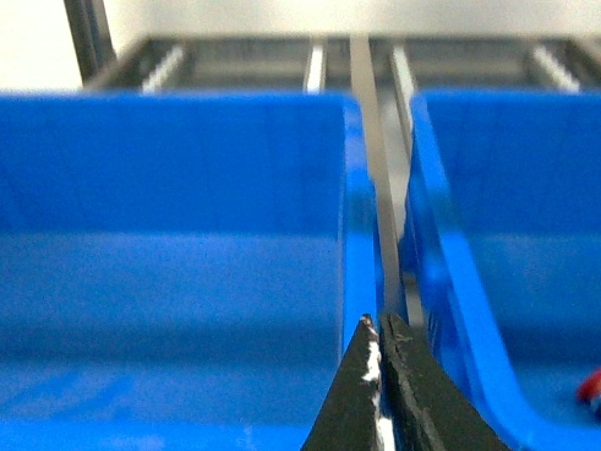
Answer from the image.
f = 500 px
How far is the spot at pixel (205, 450) from where the picture was taken?
Answer:
172 mm
Assess if the spot at pixel (364, 336) is at a larger distance from the camera than the spot at pixel (355, 204).
Answer:
No
Has the spot at pixel (192, 41) got more than 530 mm of space between it and the camera?
Answer:
Yes
camera to the spot at pixel (138, 299) distance pls
Answer:
462 mm
In terms of distance to the camera, which is greater: the spot at pixel (223, 50) or the spot at pixel (416, 108)?
Answer:
The spot at pixel (223, 50)
Tell me how far it is between the spot at pixel (416, 108) and the spot at pixel (205, 450).
Answer:
308 mm
